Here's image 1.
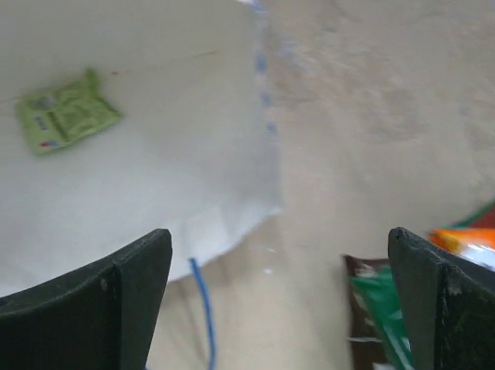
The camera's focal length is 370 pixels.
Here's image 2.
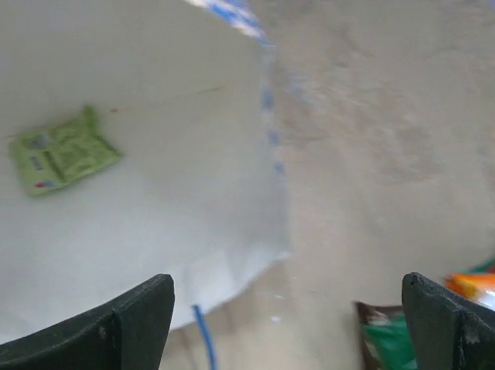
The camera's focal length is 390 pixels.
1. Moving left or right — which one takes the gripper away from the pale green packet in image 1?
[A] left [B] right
[B]
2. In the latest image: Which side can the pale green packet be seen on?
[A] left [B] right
[A]
